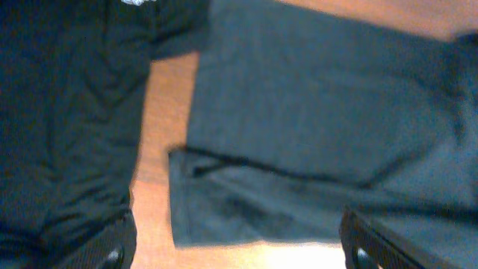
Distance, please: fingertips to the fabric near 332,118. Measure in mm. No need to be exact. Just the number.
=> 307
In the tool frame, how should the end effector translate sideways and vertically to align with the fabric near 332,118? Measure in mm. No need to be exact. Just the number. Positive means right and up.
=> [140, -65]
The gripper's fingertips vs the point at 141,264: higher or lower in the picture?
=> higher
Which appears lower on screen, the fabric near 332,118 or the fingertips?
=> the fingertips
